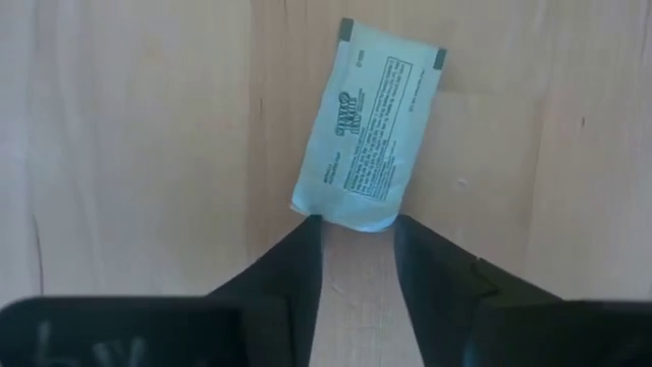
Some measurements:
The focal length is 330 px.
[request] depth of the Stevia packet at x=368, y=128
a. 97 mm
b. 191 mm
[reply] a.
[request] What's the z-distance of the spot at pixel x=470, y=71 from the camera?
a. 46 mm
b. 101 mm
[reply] b.
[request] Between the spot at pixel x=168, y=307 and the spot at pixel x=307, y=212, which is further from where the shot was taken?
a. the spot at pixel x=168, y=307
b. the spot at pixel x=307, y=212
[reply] b.
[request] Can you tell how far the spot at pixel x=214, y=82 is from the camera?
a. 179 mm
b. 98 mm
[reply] b.
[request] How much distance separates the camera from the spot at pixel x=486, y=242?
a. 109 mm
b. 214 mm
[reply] a.
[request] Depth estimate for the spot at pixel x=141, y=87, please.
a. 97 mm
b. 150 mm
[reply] a.
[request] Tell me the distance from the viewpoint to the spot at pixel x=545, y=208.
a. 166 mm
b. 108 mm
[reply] b.
